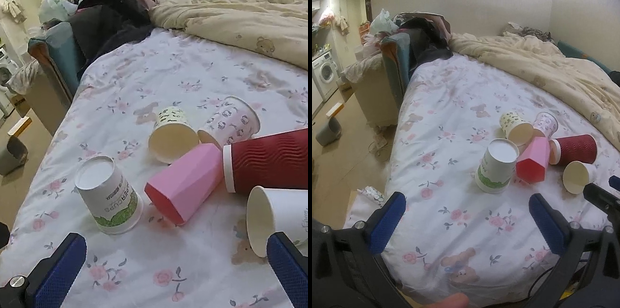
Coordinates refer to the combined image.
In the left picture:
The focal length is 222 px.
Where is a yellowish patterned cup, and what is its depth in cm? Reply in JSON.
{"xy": [173, 134], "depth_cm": 29.8}
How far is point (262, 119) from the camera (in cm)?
35.4
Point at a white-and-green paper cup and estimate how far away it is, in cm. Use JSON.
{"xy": [110, 195], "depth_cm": 23.4}
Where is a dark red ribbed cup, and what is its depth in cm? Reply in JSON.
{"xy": [284, 159], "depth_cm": 21.5}
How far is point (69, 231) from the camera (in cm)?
27.9
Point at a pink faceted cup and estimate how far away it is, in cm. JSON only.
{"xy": [185, 181], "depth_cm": 23.9}
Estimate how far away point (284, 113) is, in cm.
35.1
